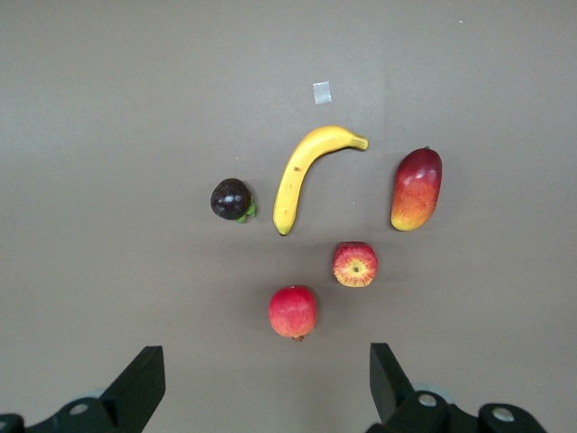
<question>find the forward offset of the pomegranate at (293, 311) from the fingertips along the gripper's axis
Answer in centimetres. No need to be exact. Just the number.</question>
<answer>34</answer>
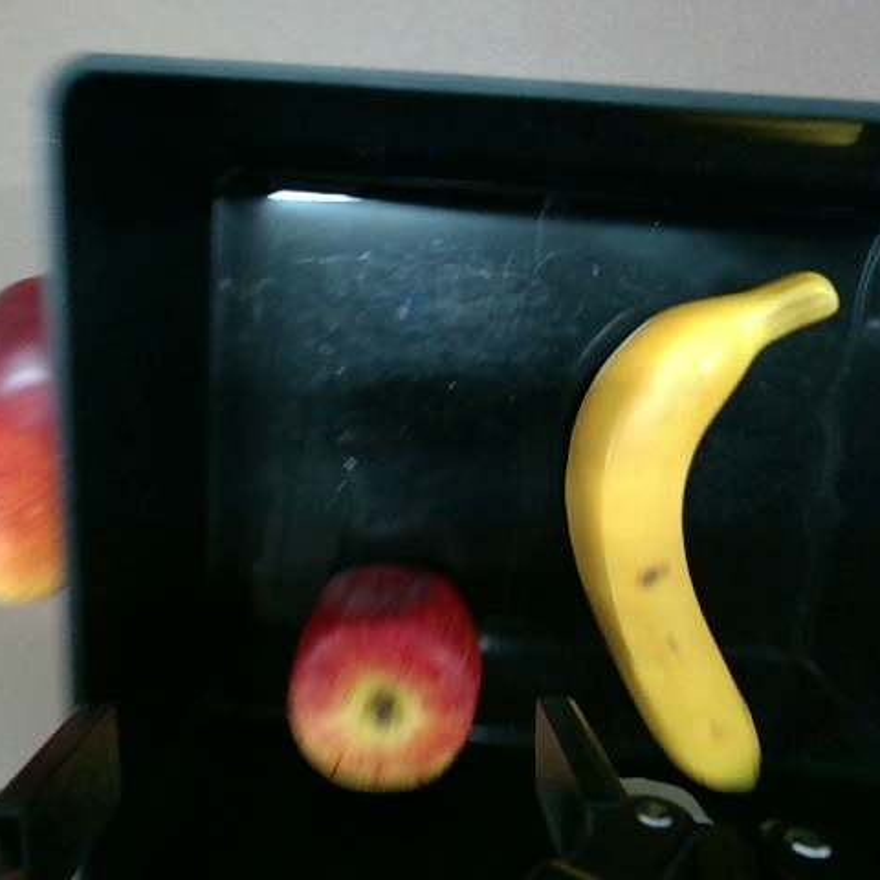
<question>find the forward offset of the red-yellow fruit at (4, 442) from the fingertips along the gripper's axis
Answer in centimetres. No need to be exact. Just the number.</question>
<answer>6</answer>
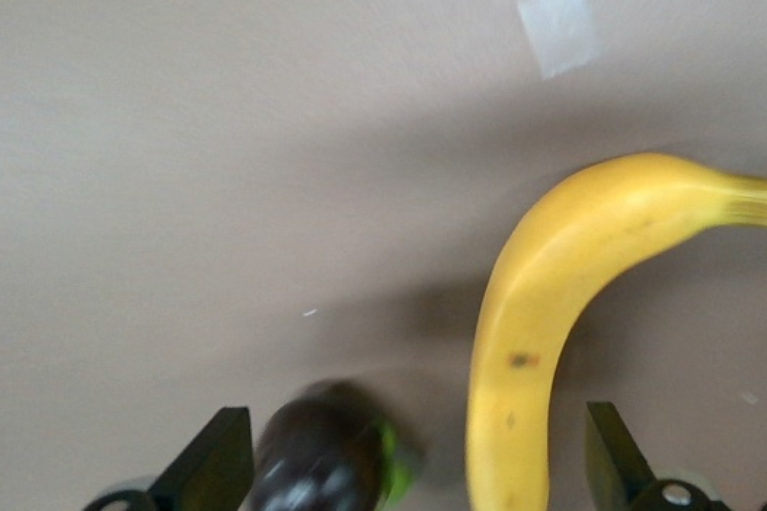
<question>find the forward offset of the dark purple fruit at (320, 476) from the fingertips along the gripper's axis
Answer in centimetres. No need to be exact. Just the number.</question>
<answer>5</answer>
